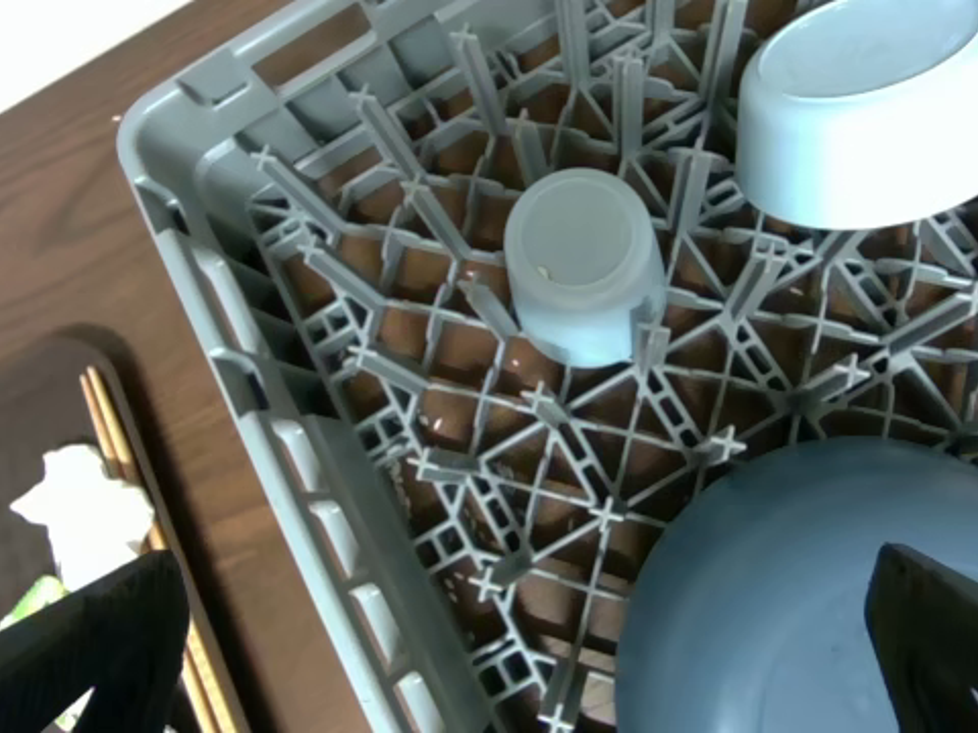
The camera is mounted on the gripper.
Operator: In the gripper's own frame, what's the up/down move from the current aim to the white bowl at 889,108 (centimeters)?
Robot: Up 5.7 centimetres.
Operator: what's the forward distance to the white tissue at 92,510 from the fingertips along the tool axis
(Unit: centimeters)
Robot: About 21.9 centimetres.
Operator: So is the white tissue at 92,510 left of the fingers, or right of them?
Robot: Left.
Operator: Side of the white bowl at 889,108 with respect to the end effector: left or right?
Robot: Right.
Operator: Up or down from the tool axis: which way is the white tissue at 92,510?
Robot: Down.
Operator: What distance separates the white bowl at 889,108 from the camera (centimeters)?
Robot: About 23.4 centimetres.
